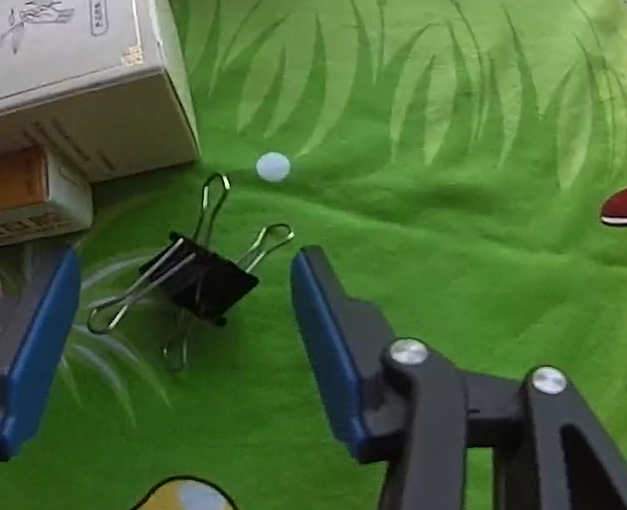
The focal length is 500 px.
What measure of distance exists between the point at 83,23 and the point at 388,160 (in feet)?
0.31

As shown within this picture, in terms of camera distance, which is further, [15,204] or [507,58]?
[507,58]

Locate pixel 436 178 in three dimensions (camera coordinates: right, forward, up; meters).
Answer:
(0.038, 0.148, 0.021)

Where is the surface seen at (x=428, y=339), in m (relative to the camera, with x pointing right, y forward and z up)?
(0.033, 0.137, -0.024)

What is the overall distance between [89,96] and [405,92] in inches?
3.98

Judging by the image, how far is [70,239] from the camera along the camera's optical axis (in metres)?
0.14

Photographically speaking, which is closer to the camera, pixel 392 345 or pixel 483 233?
pixel 392 345

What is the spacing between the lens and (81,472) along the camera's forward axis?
12.3 cm

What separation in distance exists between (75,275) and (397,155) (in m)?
0.10

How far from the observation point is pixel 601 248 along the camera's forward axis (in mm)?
146

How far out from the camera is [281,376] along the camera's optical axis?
13.3 cm

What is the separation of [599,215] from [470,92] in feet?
0.20

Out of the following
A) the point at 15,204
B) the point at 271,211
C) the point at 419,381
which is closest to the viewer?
the point at 419,381

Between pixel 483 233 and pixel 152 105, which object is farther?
pixel 483 233

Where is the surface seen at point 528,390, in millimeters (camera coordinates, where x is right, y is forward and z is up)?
(40, 83, -26)

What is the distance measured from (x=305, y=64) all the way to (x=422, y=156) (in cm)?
4.9

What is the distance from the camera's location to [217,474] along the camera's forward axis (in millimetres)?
126

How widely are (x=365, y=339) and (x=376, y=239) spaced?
5.4 cm

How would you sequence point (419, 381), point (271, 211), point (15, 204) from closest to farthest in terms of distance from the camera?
point (419, 381)
point (15, 204)
point (271, 211)

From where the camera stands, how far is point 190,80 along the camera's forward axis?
0.503 feet

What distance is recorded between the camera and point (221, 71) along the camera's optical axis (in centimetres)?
15.5

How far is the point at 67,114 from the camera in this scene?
0.10 m

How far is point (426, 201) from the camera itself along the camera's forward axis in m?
0.15
